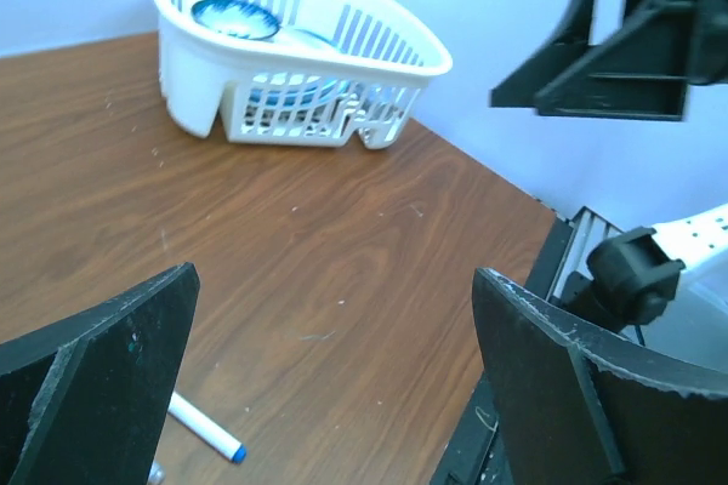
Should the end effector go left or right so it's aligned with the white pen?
Left.
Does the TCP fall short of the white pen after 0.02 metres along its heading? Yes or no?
Yes.
